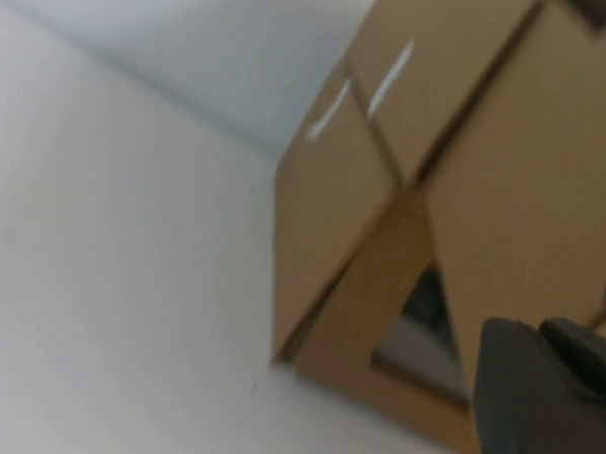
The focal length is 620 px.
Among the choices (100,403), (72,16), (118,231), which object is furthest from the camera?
(72,16)

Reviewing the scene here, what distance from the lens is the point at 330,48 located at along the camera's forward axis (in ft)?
2.39

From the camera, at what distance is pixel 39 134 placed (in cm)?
50.0

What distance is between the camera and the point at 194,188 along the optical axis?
0.57 meters

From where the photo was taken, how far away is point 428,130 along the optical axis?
0.37 m

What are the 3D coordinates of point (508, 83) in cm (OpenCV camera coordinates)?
(10.5, -7.3, 32.0)

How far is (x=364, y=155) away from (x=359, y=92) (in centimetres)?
10.6

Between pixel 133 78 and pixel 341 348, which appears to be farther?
pixel 133 78

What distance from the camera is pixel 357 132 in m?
0.48

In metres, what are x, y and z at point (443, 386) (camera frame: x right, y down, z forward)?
(0.100, 0.114, 0.443)

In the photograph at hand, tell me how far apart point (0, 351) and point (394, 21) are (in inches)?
15.83

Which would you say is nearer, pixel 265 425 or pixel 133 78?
pixel 265 425

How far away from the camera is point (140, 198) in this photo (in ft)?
1.65

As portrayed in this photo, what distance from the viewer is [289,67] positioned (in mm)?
736

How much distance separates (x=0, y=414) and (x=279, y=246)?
0.966 feet

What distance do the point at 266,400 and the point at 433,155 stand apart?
0.581 feet

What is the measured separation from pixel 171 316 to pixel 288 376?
8.6 cm

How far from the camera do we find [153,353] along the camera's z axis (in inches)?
14.01

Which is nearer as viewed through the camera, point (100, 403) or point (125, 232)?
point (100, 403)

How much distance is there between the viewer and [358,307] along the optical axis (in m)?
0.39

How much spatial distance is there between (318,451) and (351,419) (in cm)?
4.8

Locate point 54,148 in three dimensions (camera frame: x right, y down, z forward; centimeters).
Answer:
(-19.8, -6.2, 49.4)

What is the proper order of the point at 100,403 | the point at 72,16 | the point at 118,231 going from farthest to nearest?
the point at 72,16 > the point at 118,231 > the point at 100,403
